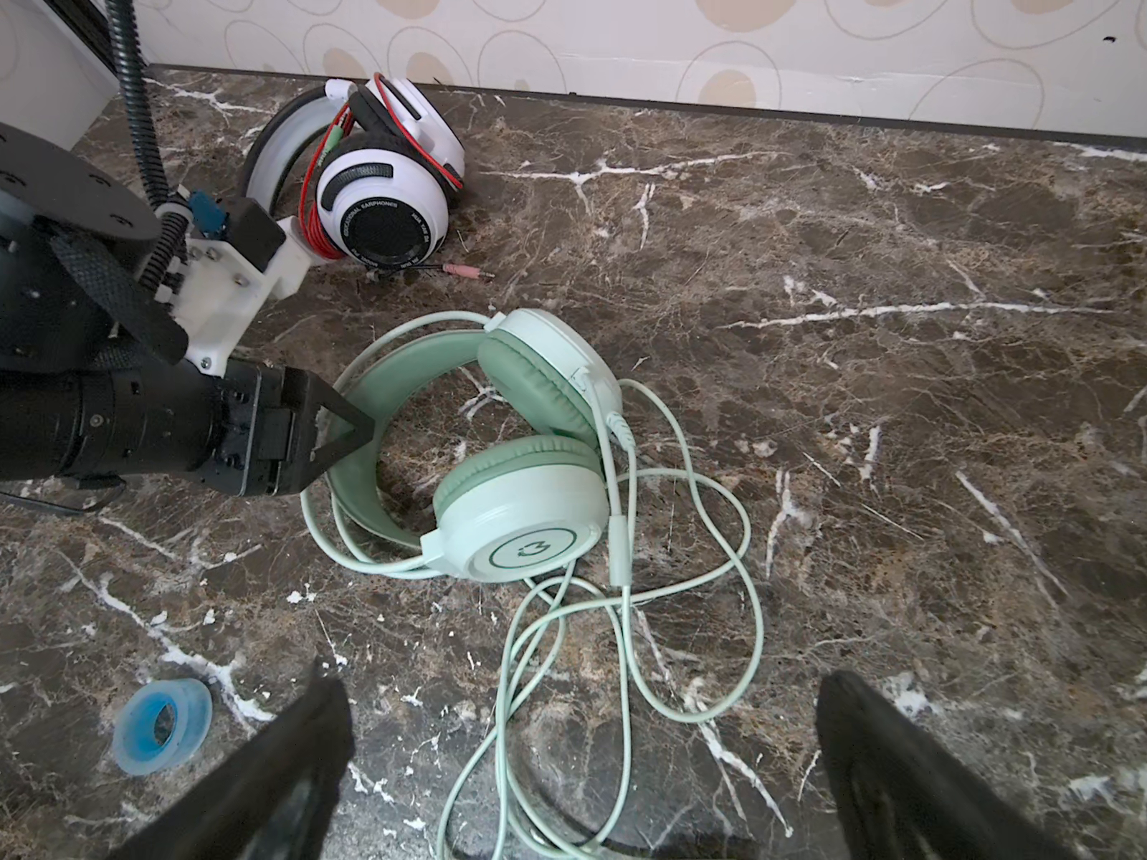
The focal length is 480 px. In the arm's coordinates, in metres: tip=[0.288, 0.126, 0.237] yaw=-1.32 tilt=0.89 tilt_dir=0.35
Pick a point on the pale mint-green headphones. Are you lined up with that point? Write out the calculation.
Pale mint-green headphones: pixel (525, 513)
Where the gripper would land, going straight down: (626, 668)
Gap right in the picture ≈ -0.039 m
Gap up in the picture ≈ 0.064 m
Picture right, in the arm's axes = (cos(yaw), sin(yaw)) = (cos(-1.32), sin(-1.32)) = (0.248, -0.969)
Picture up, in the arm's axes = (-sin(yaw), cos(yaw)) = (0.969, 0.248)
Move = gap right × picture right + gap up × picture up = -0.039 × (0.248, -0.969) + 0.064 × (0.969, 0.248) = (0.052, 0.054) m
Target = tip + move = (0.288, 0.126) + (0.052, 0.054) = (0.340, 0.180) m
Distance to move = √(0.052² + 0.054²) = 0.075 m
Lined up (within 0.02 m)? 0.075 ≥ 0.02, so no
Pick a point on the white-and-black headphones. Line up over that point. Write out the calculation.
White-and-black headphones: pixel (384, 187)
Where the gripper would land, going straight down: (626, 668)
Gap right in the picture ≈ -0.164 m
Gap up in the picture ≈ 0.303 m
Picture right, in the arm's axes = (cos(yaw), sin(yaw)) = (cos(-1.32), sin(-1.32)) = (0.248, -0.969)
Picture up, in the arm's axes = (-sin(yaw), cos(yaw)) = (0.969, 0.248)
Move = gap right × picture right + gap up × picture up = -0.164 × (0.248, -0.969) + 0.303 × (0.969, 0.248) = (0.253, 0.234) m
Target = tip + move = (0.288, 0.126) + (0.253, 0.234) = (0.541, 0.360) m
Distance to move = √(0.253² + 0.234²) = 0.345 m
Lined up already (within 0.02 m)? 0.345 ≥ 0.02, so no
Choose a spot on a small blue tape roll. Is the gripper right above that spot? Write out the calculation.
Small blue tape roll: pixel (162, 726)
Where the gripper would land, going straight down: (626, 668)
Gap right in the picture ≈ -0.306 m
Gap up in the picture ≈ -0.032 m
Picture right, in the arm's axes = (cos(yaw), sin(yaw)) = (cos(-1.32), sin(-1.32)) = (0.248, -0.969)
Picture up, in the arm's axes = (-sin(yaw), cos(yaw)) = (0.969, 0.248)
Move = gap right × picture right + gap up × picture up = -0.306 × (0.248, -0.969) + (-0.032) × (0.969, 0.248) = (-0.107, 0.289) m
Target = tip + move = (0.288, 0.126) + (-0.107, 0.289) = (0.181, 0.415) m
Distance to move = √((-0.107)² + 0.289²) = 0.308 m
Lined up (within 0.02 m)? 0.308 ≥ 0.02, so no
